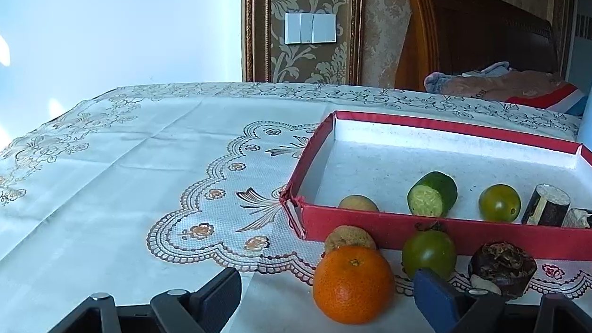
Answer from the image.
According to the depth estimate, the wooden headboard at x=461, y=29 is 51.0 in from the camera.
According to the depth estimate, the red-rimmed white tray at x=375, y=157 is 14.3 in from the camera.
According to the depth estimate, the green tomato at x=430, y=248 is 7.7 in from the camera.
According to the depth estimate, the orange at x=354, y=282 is 6.6 in from the camera.
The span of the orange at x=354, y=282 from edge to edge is 1.6 in.
